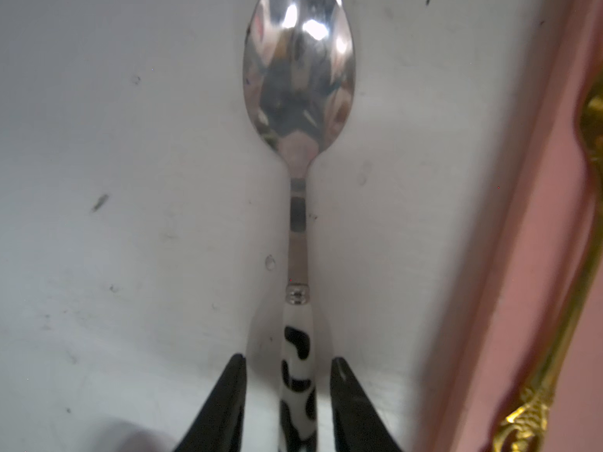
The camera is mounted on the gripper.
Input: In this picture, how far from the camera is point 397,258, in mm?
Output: 98 millimetres
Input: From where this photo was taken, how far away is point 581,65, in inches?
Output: 3.5 inches
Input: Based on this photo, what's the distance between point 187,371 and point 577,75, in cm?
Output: 17.0 centimetres
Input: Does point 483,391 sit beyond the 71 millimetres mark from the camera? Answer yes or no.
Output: yes
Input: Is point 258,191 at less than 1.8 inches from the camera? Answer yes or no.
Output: no
